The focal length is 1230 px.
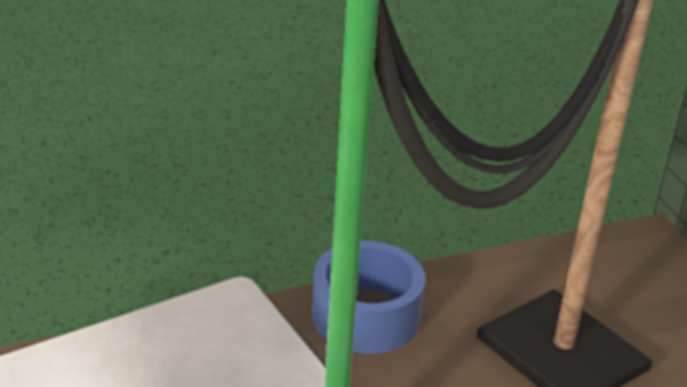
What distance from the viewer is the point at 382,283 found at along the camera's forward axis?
1.127m

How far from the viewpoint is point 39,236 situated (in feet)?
7.876

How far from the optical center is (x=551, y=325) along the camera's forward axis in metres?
1.082

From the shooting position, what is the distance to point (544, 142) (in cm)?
88.4

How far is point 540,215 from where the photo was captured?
2.537 m

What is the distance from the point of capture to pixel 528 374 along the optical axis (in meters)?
1.041
